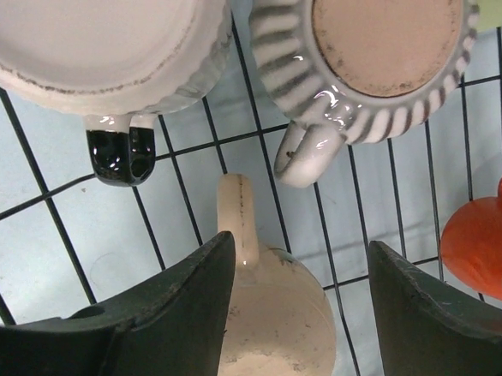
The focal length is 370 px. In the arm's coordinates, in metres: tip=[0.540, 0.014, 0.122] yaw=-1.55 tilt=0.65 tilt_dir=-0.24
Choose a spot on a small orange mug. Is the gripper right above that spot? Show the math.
Small orange mug: pixel (501, 256)
Spot straight below the gripper: (269, 194)
Offset right in the picture ≈ 0.125 m
Offset up in the picture ≈ -0.028 m
Picture right, in the arm's axes = (cos(yaw), sin(yaw)) = (cos(-1.55), sin(-1.55)) = (0.021, -1.000)
Picture up, in the arm's axes = (-sin(yaw), cos(yaw)) = (1.000, 0.021)
Move = offset right × picture right + offset up × picture up = 0.125 × (0.021, -1.000) + (-0.028) × (1.000, 0.021) = (-0.025, -0.126) m
Target = tip + move = (0.540, 0.014) + (-0.025, -0.126) = (0.515, -0.112) m
Distance to move = √((-0.025)² + (-0.126)²) = 0.128 m
Lined up (within 0.02 m)? 0.128 ≥ 0.02, so no
